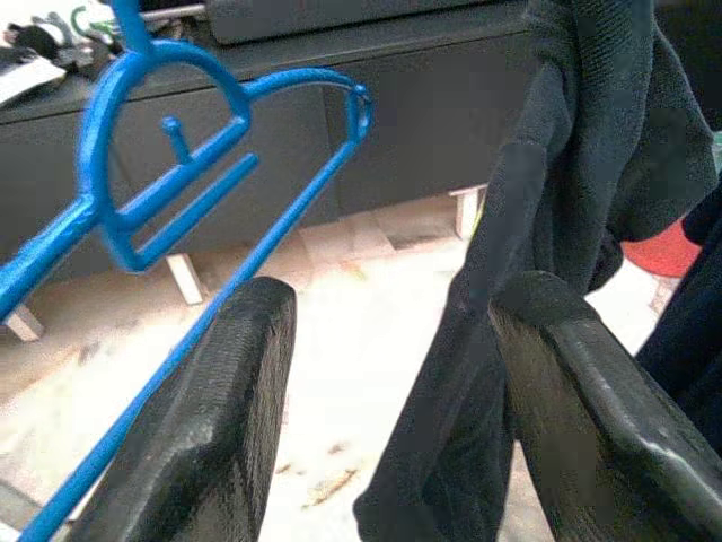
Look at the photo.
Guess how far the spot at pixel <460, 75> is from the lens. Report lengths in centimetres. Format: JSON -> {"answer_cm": 84.2}
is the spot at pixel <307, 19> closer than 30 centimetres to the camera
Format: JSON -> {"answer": false}
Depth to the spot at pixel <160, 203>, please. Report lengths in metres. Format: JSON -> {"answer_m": 0.166}
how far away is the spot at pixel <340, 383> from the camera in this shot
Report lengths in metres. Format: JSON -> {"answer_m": 0.911}
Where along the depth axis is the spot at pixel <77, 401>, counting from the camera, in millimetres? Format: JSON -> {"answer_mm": 922}
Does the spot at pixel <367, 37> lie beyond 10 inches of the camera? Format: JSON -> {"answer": true}
